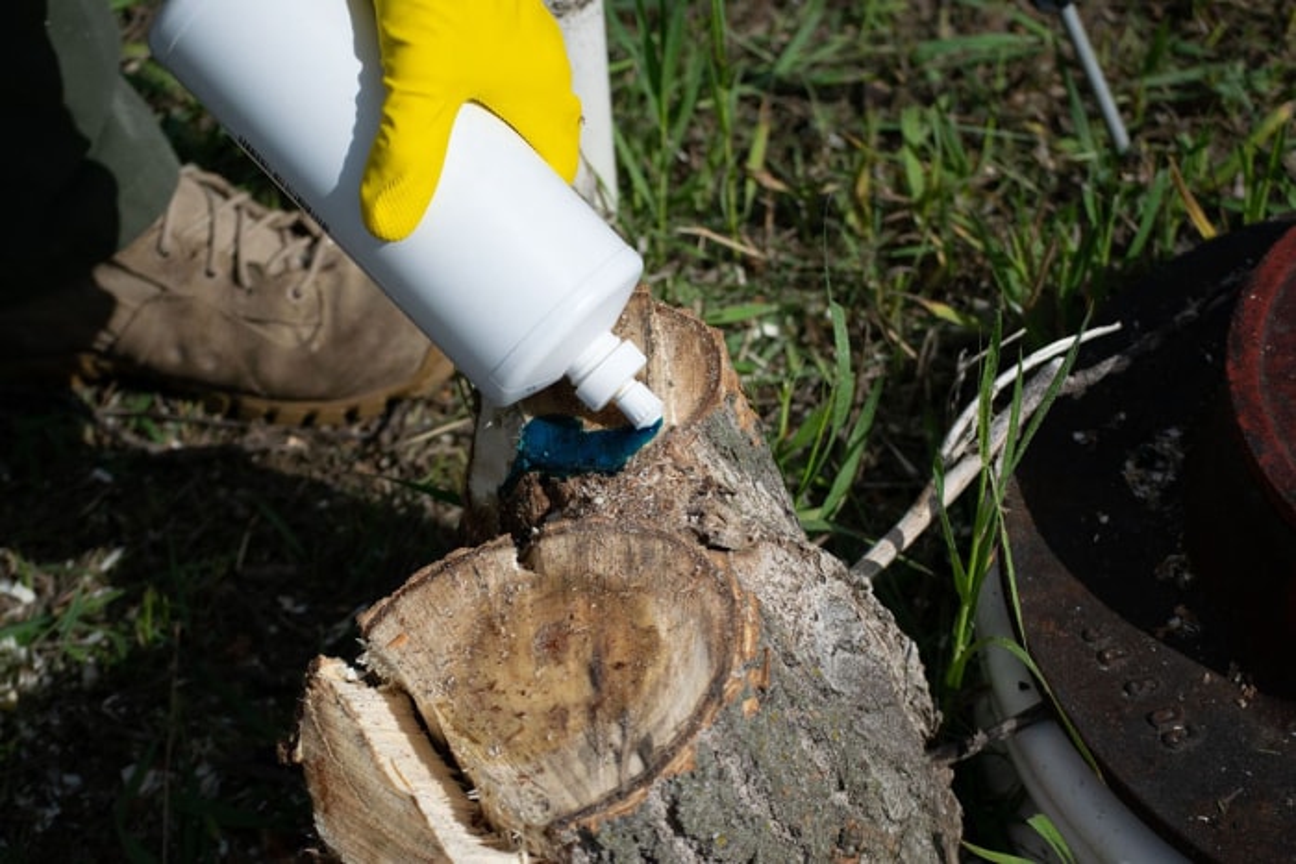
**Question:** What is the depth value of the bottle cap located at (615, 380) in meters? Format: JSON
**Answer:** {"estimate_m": 0.82}

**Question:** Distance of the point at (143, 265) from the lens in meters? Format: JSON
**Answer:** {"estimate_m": 1.20}

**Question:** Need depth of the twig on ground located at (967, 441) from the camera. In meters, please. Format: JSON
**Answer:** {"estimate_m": 1.00}

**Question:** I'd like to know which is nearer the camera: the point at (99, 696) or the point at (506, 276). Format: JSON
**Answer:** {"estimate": "point at (506, 276)"}

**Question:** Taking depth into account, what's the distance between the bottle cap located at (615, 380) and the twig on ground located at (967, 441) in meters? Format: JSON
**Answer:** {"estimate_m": 0.25}

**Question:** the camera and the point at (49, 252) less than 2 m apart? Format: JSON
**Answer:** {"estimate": true}

